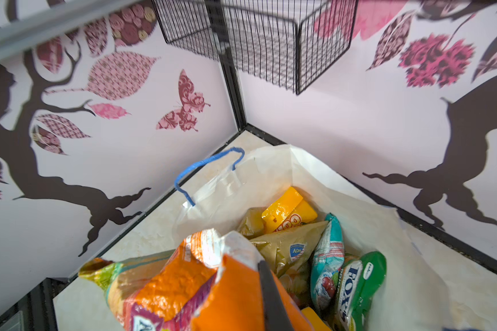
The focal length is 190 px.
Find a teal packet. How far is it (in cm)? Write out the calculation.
Pixel: (327, 262)
Endpoints: (312, 261), (340, 268)
Size in pixels = sqrt((340 - 312)^2 + (268 - 261)^2) = 29 px
Real size: about 4.7 cm
Distance from the camera = focal length * real size / size in pixels = 190 * 4.7 / 29 = 30.8 cm
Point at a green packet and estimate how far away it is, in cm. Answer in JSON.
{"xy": [362, 277], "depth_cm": 27.6}
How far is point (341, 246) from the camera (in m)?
0.336
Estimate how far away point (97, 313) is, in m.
0.446
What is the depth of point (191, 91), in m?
0.584
